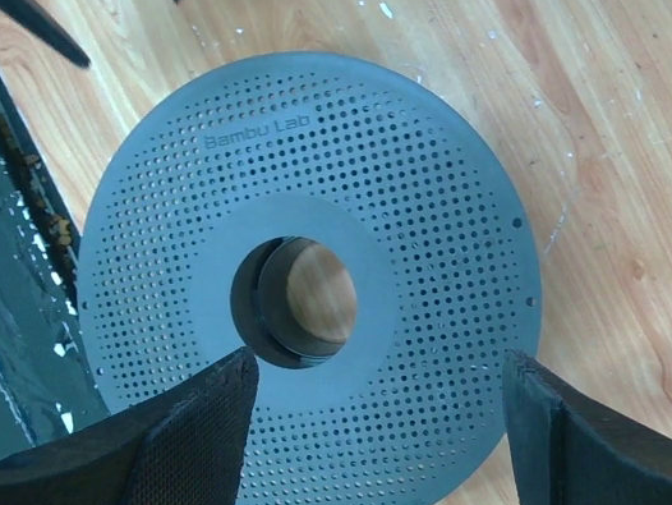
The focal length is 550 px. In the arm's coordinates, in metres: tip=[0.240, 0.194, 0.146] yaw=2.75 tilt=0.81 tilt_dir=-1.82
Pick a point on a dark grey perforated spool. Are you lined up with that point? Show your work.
Dark grey perforated spool: at (300, 146)
Where the gripper would land if lowered straight down: (415, 329)
Gap right in the image ≈ -0.046 m
Gap up in the image ≈ 0.073 m
Image right, in the arm's axes = (cos(yaw), sin(yaw)) = (cos(2.75), sin(2.75)) = (-0.924, 0.382)
Image up, in the arm's axes = (-sin(yaw), cos(yaw)) = (-0.382, -0.924)
Move = gap right × image right + gap up × image up = -0.046 × (-0.924, 0.382) + 0.073 × (-0.382, -0.924) = (0.015, -0.085) m
Target = tip + move = (0.240, 0.194) + (0.015, -0.085) = (0.255, 0.109) m
Distance to move = √(0.015² + (-0.085)²) = 0.086 m
Lined up (within 0.02 m)? 0.086 ≥ 0.02, so no
